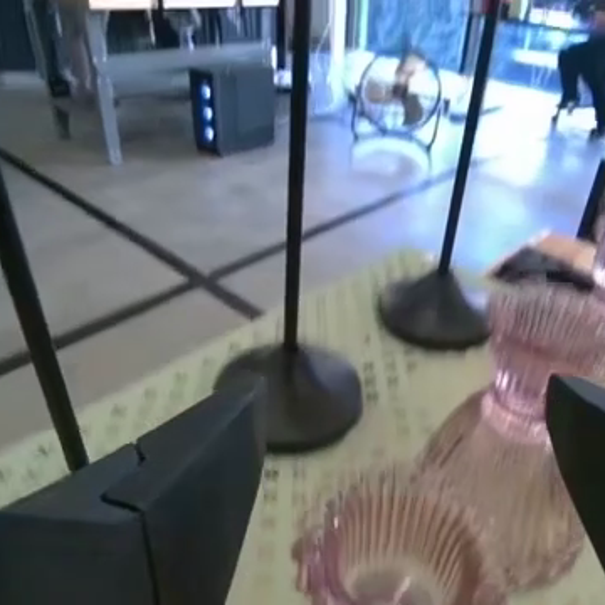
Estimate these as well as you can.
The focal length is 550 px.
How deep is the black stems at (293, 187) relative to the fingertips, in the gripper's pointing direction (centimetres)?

Approx. 10.5 centimetres.

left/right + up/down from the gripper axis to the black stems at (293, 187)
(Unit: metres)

The gripper should go 0.035 metres to the left and 0.029 metres up.

